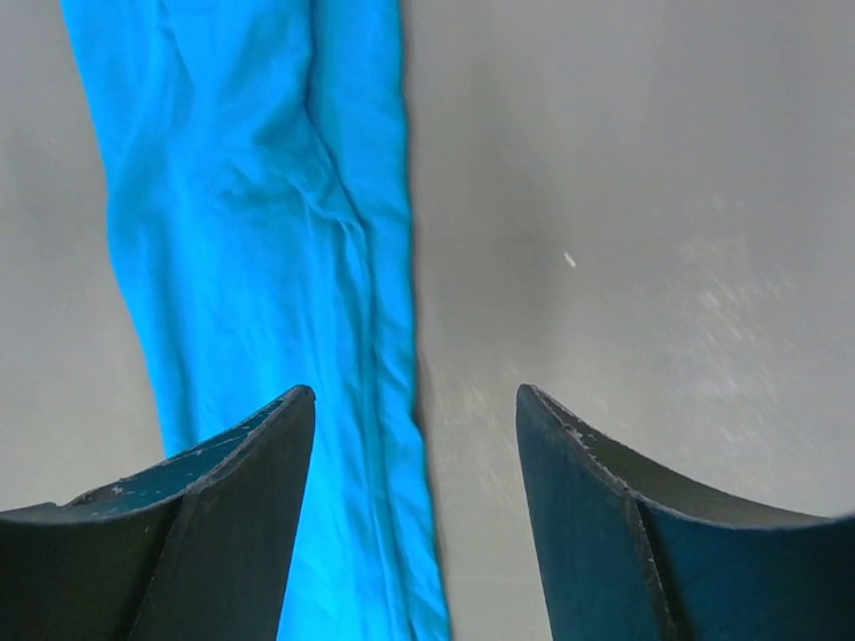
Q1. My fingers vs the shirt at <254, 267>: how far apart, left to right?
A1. Best guess: 0.073 m to the left.

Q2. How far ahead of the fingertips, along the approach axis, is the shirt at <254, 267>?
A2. Estimated 0.090 m.

